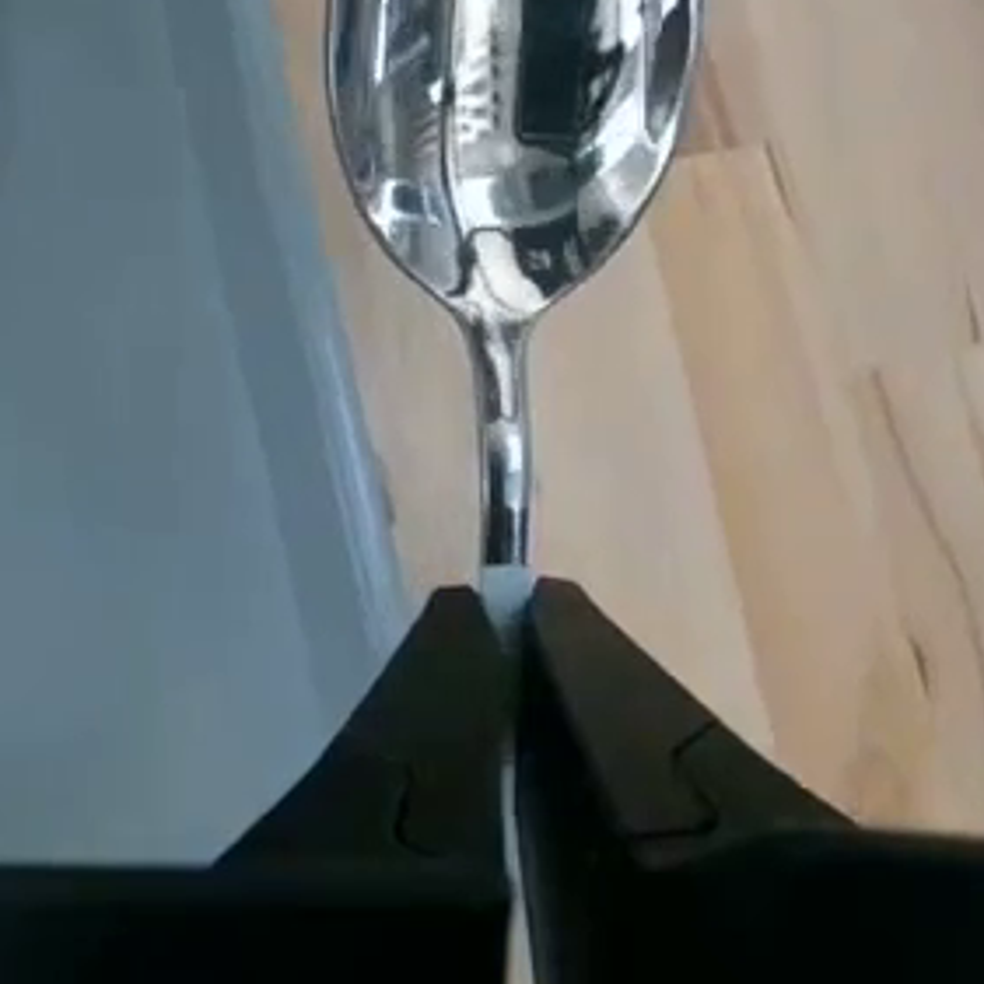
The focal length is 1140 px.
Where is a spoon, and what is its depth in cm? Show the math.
Position in the image: (513, 50)
Opposite edges: (351, 187), (656, 187)
Apparent size = 656 − 351 = 305 px
Real size ≈ 2.6 cm
Distance = focal length × real size ÷ apparent size = 1140 × 2.6 ÷ 305 = 9.7 cm
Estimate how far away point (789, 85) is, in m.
0.301
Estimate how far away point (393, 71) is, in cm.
9.5
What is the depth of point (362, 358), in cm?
26.7
